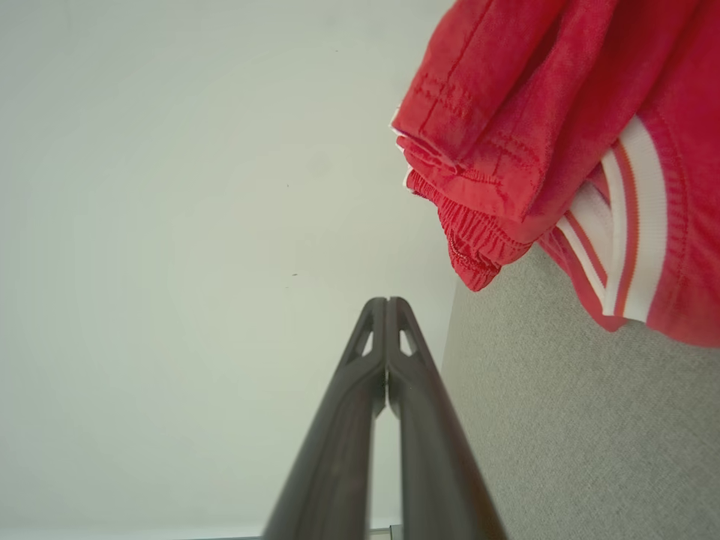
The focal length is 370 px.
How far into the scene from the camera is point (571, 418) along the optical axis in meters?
0.19

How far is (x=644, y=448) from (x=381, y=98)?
488 millimetres

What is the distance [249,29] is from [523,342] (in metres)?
0.49

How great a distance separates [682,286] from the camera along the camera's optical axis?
10.2 centimetres

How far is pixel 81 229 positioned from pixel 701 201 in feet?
2.40

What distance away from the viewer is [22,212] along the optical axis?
0.58 metres

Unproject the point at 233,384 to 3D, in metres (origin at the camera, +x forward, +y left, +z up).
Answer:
(0.755, 0.249, -0.227)

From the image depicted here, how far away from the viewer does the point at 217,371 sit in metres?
0.74

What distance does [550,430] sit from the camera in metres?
0.21

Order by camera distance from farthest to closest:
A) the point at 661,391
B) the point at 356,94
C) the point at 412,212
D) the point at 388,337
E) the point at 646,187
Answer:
1. the point at 412,212
2. the point at 356,94
3. the point at 661,391
4. the point at 646,187
5. the point at 388,337

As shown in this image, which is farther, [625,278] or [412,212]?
[412,212]

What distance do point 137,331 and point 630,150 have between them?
769 millimetres

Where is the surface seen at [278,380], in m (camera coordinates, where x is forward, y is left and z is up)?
(0.754, 0.161, -0.221)

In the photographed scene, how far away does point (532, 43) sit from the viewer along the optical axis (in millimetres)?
102

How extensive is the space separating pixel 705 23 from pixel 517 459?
26.1 centimetres

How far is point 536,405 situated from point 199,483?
0.96m

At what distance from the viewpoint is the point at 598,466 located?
6.58 inches

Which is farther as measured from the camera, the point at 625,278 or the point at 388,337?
the point at 625,278

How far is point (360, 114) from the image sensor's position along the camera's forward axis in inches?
20.38

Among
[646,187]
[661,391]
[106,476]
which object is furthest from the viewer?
[106,476]

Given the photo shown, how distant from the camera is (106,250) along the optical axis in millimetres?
618

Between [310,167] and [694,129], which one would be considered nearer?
[694,129]

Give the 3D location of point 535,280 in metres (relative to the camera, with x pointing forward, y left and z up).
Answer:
(0.227, -0.113, -0.007)
